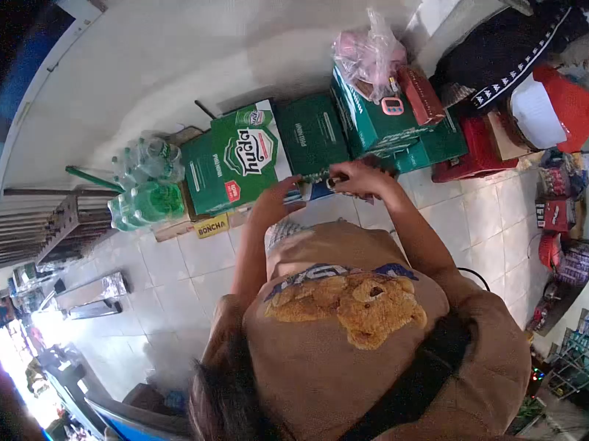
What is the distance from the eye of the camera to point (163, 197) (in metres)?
0.85

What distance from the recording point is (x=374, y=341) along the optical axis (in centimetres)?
16.5

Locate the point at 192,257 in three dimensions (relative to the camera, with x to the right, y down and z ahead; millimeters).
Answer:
(-693, 243, 1401)

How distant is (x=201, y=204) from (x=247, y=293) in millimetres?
746

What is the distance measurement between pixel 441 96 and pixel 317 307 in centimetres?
98.5

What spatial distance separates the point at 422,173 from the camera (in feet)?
4.36

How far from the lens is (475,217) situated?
123.5cm

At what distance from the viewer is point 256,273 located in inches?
16.16

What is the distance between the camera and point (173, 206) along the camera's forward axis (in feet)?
3.07

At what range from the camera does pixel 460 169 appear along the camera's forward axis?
0.82 metres

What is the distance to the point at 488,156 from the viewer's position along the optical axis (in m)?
0.66

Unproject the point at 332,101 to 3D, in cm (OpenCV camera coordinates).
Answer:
(14.7, -50.6, 85.3)

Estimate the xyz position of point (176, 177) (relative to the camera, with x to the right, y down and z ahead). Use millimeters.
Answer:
(-598, -214, 1004)

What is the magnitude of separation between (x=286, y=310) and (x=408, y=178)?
1.42m

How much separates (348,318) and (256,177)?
33.41 inches

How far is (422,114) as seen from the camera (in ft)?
1.81
